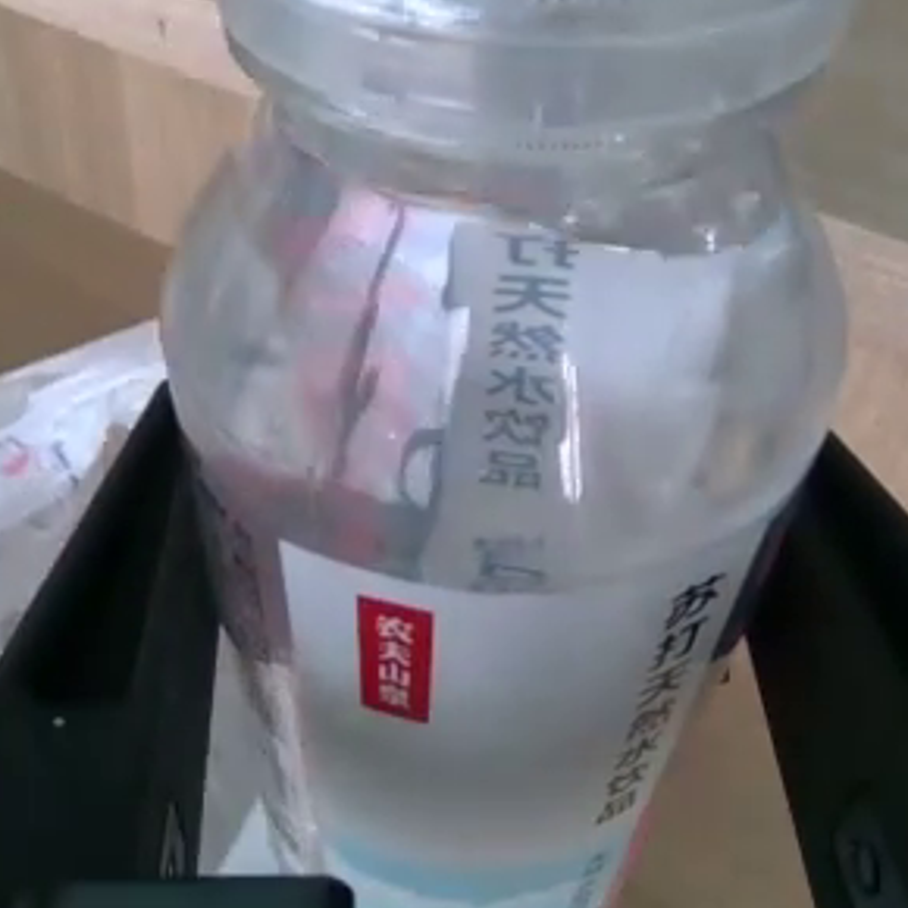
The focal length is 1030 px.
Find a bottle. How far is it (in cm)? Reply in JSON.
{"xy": [508, 299], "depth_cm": 7.3}
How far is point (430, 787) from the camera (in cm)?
10.3
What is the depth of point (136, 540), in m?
0.095
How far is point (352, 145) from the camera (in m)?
0.072
